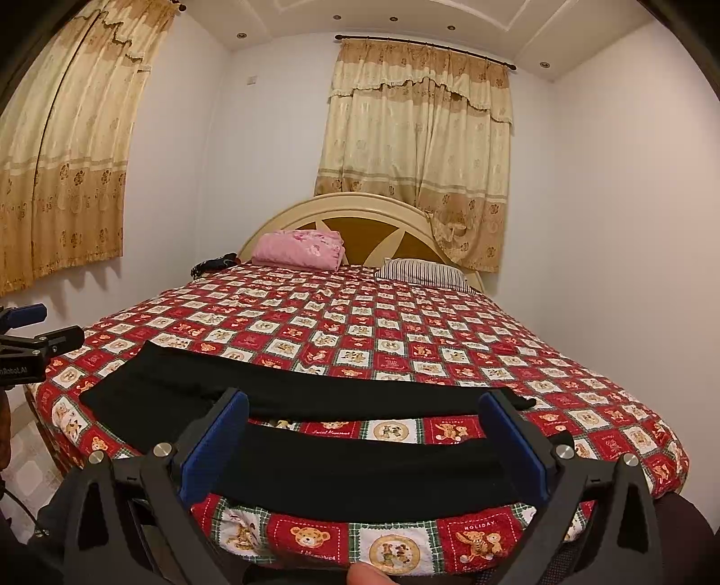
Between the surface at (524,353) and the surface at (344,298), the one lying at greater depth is the surface at (344,298).
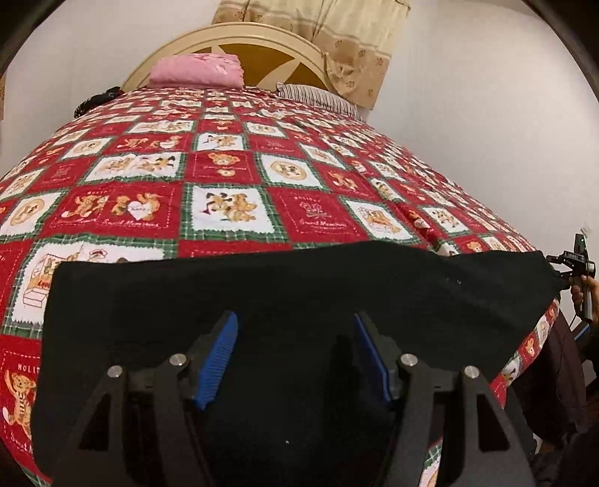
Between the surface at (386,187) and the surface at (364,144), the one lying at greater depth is the surface at (364,144).
